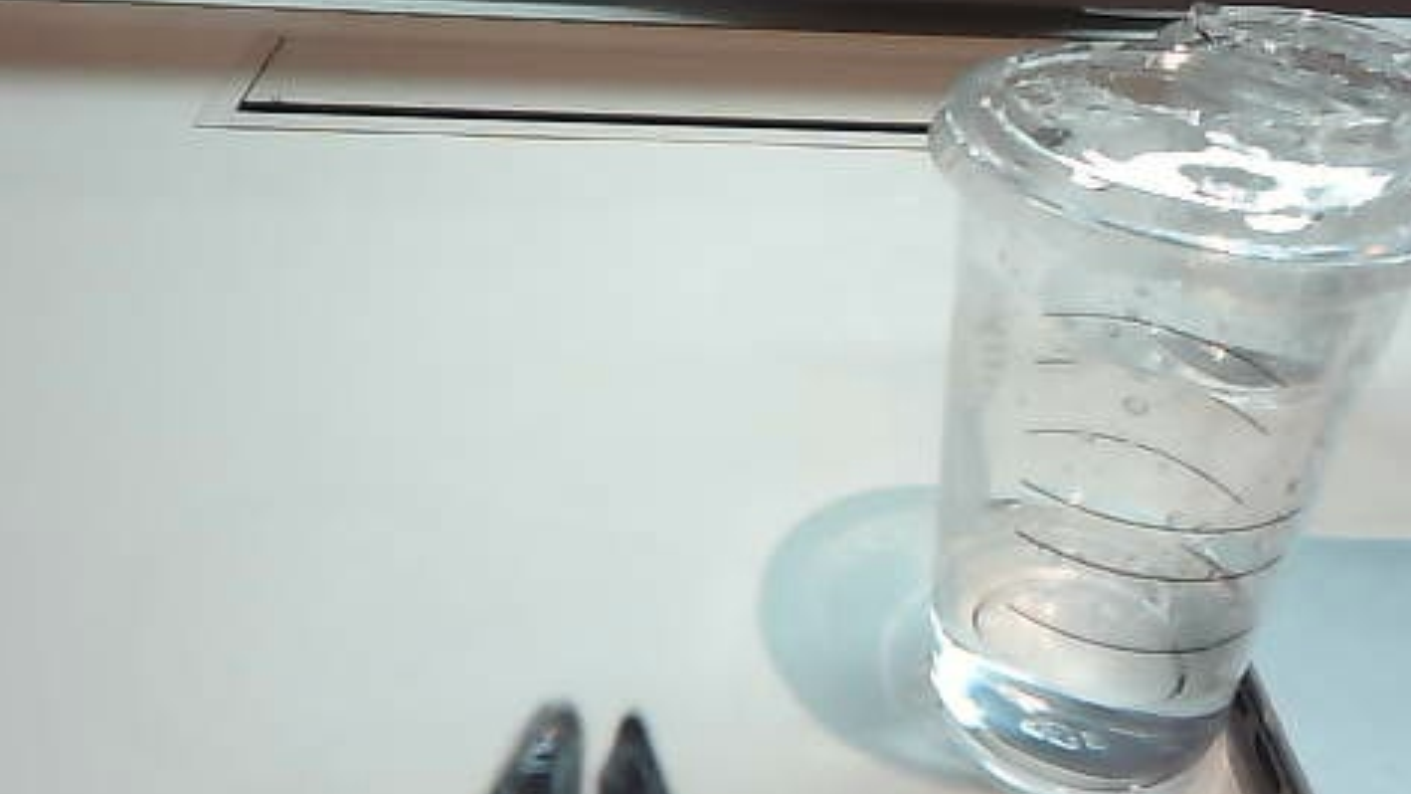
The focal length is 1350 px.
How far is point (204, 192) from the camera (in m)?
0.532
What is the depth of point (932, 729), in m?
0.312
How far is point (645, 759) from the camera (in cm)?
30.0
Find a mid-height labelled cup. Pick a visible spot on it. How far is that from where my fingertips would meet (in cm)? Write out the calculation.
Where the fingertips would meet: pixel (596, 767), depth ≈ 9.5 cm
Mid-height labelled cup: pixel (1203, 222), depth ≈ 22.4 cm
Ahead = object depth - fingertip depth = 22.4 - 9.5 = 12.9 cm
Right of the fingertips ≈ 8.8 cm
Down from the fingertips ≈ -3.8 cm
Straight-line distance = √(ahead² + right² + down²) = √(12.9² + 8.8² + (-3.8)²) = 16.1 cm
